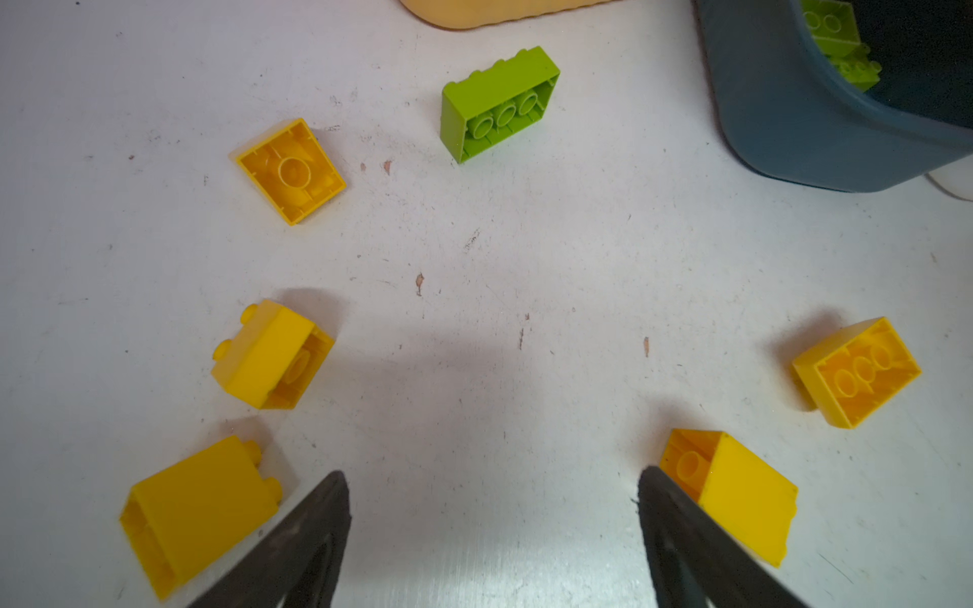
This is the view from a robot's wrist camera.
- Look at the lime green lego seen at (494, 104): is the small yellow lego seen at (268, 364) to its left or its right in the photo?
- Left.
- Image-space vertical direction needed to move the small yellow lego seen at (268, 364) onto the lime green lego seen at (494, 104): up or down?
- Up.
